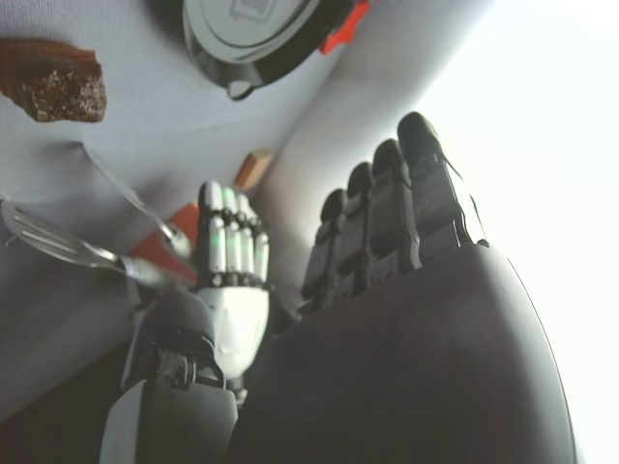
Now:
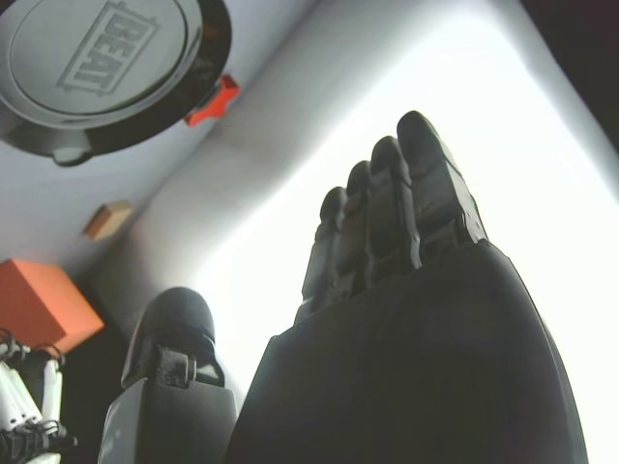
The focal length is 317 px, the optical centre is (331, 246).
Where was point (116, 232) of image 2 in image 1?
[258, 181]
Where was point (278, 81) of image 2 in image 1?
out of view
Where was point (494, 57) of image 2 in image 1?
out of view
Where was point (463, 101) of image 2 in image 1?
out of view
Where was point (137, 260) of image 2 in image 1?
[274, 209]
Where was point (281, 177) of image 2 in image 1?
[409, 99]
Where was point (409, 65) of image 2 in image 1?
out of view
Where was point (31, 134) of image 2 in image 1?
[212, 67]
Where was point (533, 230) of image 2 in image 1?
out of view
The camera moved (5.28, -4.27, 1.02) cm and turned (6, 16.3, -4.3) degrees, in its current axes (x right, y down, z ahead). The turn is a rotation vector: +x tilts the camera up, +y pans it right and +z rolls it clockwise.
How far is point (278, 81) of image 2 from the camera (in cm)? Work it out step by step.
Same point in image 1: out of view, so can't triangulate
Depth ≈ 34.2 cm
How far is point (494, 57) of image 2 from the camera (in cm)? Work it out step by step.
Same point in image 1: out of view, so can't triangulate
Depth ≈ 29.1 cm
